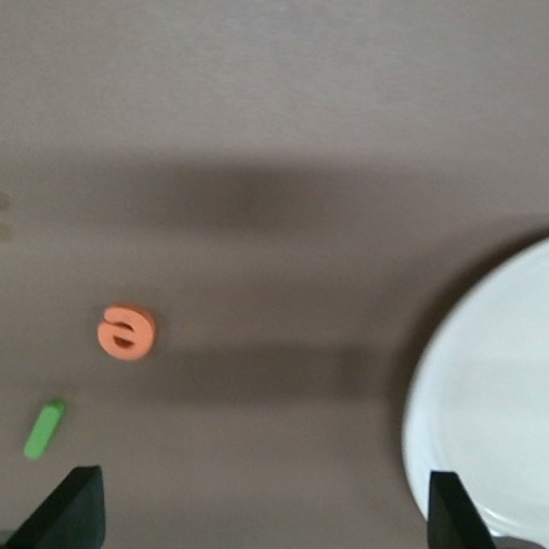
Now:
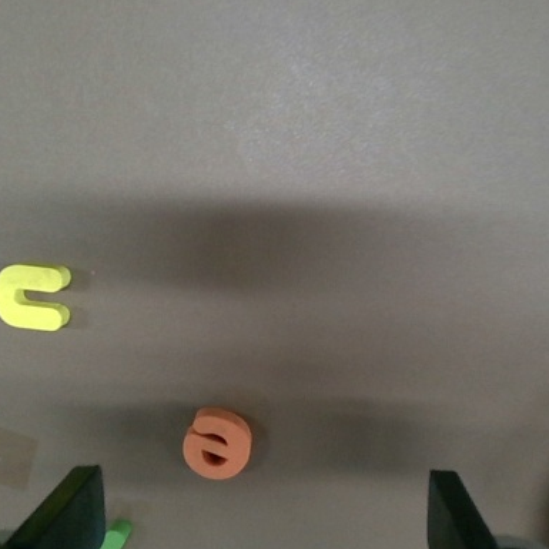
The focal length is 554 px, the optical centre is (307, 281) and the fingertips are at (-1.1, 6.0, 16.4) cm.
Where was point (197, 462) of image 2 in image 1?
[109, 345]
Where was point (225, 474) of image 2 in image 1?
[133, 355]
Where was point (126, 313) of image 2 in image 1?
[42, 227]
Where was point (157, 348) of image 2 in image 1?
[70, 255]
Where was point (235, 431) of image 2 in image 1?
[140, 320]
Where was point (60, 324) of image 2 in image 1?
out of view
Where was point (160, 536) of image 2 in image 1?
[88, 411]
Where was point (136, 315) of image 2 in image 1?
[50, 229]
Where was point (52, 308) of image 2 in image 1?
out of view
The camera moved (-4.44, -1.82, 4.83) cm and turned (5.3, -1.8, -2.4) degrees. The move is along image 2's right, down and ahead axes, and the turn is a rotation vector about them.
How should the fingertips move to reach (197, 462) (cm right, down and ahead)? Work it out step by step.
Same point in image 1: (109, 345)
Lens distortion: small
Without the rotation = (109, 345) rotated by (-5.3, 1.8, 2.4) degrees = (122, 389)
Shift in x = 122 − 197 = -75 px
Pixels from centre = 122 − 307 = -185 px
Depth = (focal length × move right − pixels from centre × move ahead) ÷ shift = (554 × (-4.44) − (-185) × 4.83) ÷ (-75) = (-2459.76 − (-893.55)) ÷ (-75) = -1566.21 ÷ (-75) = 20.9 cm
Right of the camera = (x − centre x) × depth ÷ focal length = (197 − 307) × 20.9 ÷ 554 = -4.1 cm
Down from the camera = (y − centre y) × depth ÷ focal length = (462 − 281) × 20.9 ÷ 554 = 6.8 cm
Offset = (right, down, depth) − fingertips = (-4.1, 6.8, 20.9) − (-1.1, 6.0, 16.4) = (-3.0, 0.8, 4.5) cm
Between the fingers? no
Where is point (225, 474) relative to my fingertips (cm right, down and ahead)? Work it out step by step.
Same point in image 1: (133, 355)
Lens distortion: small
Without the rotation = (133, 355) rotated by (-5.3, 1.8, 2.4) degrees = (145, 400)
Shift in x = 145 − 225 = -80 px
Pixels from centre = 145 − 307 = -162 px
Depth = (focal length × move right − pixels from centre × move ahead) ÷ shift = (554 × (-4.44) − (-162) × 4.83) ÷ (-80) = (-2459.76 − (-782.46)) ÷ (-80) = -1677.3 ÷ (-80) = 21.0 cm
Right of the camera = (x − centre x) × depth ÷ focal length = (225 − 307) × 21.0 ÷ 554 = -3.1 cm
Down from the camera = (y − centre y) × depth ÷ focal length = (474 − 281) × 21.0 ÷ 554 = 7.3 cm
Offset = (right, down, depth) − fingertips = (-3.1, 7.3, 21.0) − (-1.1, 6.0, 16.4) = (-2.0, 1.3, 4.6) cm
Between the fingers? no
